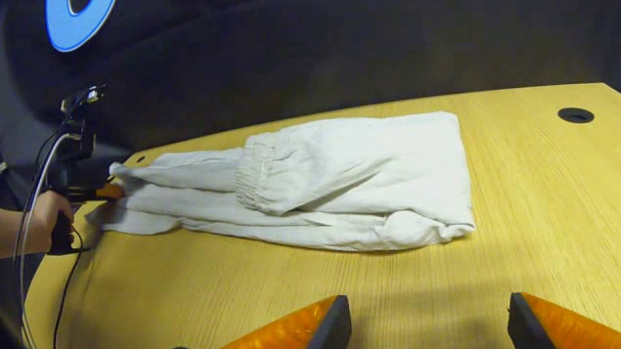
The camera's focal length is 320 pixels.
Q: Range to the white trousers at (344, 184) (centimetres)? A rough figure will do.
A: ~32 cm.
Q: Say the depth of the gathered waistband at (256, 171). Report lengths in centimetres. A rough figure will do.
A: ~38 cm.
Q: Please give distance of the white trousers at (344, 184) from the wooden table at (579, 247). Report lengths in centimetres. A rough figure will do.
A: ~23 cm.
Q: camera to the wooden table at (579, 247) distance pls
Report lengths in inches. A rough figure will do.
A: ~7 in.
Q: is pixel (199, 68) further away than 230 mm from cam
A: Yes.
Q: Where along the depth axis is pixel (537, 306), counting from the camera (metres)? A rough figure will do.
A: ~0.10 m.
